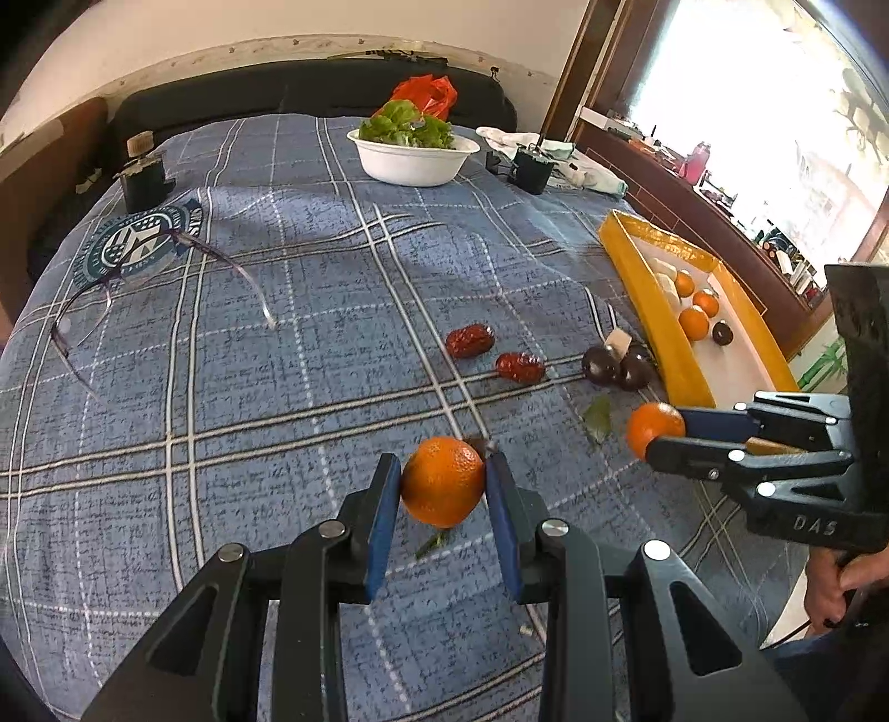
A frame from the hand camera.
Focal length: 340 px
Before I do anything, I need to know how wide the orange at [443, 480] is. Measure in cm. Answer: Around 2.7 cm, I'd say.
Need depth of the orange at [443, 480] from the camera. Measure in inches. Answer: 4.1 in.
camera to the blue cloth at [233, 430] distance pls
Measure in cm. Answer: The camera is 15.0 cm from the blue cloth at [233, 430].
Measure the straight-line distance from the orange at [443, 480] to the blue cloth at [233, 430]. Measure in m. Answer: Estimated: 0.117 m.
